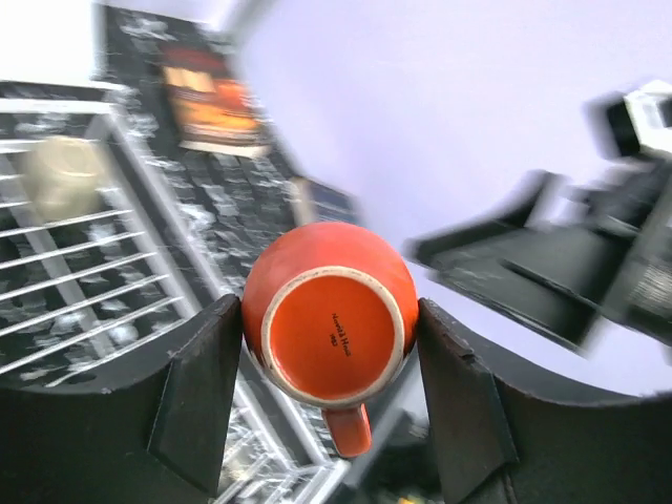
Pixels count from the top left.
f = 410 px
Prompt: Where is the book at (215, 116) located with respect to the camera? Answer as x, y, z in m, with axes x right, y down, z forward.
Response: (-0.189, -0.217, 0.634)

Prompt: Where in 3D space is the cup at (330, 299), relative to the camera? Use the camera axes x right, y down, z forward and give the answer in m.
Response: (-0.002, 0.012, 0.108)

